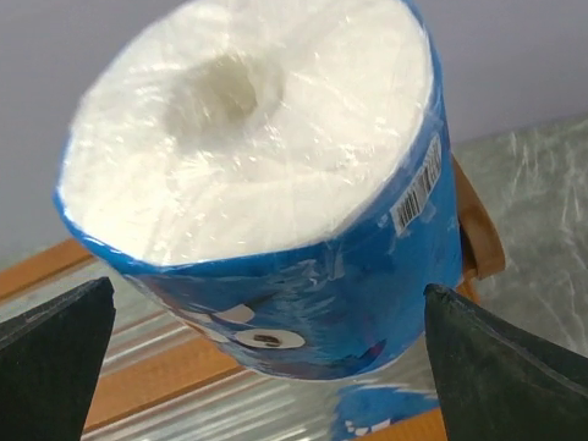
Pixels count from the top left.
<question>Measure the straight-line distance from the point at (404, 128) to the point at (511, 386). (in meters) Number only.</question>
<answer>0.061</answer>
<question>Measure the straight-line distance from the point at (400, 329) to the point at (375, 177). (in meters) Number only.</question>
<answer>0.074</answer>
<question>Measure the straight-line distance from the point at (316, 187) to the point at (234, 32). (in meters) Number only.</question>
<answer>0.065</answer>
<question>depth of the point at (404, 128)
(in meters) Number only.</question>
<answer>0.124</answer>
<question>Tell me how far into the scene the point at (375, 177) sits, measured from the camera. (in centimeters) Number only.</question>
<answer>12.0</answer>
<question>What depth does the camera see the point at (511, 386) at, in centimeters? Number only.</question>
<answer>9.0</answer>
